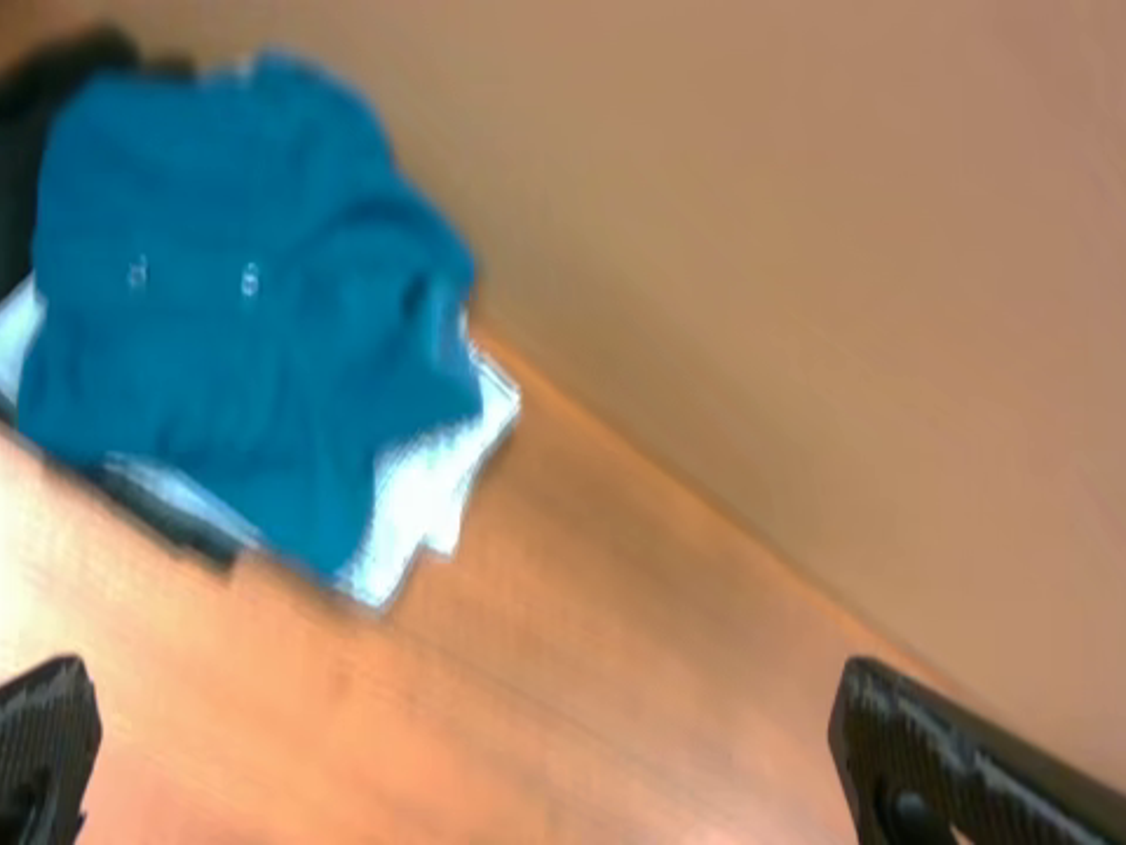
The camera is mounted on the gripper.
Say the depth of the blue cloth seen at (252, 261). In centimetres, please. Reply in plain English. The blue cloth seen at (252, 261) appears at a camera distance of 44.5 cm.
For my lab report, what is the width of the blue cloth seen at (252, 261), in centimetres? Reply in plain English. The physical width of the blue cloth seen at (252, 261) comes out to 28.2 cm.
